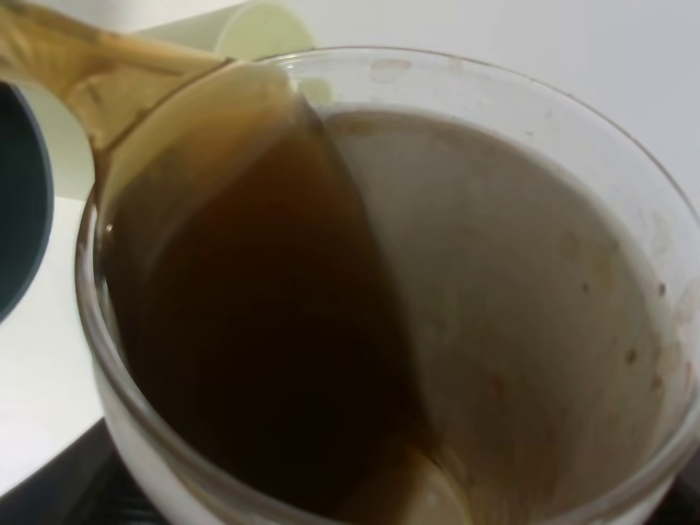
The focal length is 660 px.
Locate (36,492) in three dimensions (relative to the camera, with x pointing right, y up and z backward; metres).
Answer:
(-0.038, -0.028, -0.082)

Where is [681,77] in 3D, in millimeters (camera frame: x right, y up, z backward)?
(172, 97, -342)

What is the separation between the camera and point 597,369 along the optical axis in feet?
0.428

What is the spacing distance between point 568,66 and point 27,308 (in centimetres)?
28.7

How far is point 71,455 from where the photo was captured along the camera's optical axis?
0.092m

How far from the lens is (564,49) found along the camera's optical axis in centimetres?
35.1

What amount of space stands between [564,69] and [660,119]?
0.056 metres

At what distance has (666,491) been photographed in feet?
0.318

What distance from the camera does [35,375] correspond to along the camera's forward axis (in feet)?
0.802

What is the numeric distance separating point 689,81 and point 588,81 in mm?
49

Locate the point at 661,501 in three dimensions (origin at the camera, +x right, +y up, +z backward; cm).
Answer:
(4.6, -3.5, -9.8)

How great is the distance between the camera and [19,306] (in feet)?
0.779

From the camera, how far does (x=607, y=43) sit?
0.343m

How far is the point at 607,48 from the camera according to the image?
345 millimetres

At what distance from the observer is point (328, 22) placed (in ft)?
1.260

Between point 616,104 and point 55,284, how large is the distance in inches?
11.40
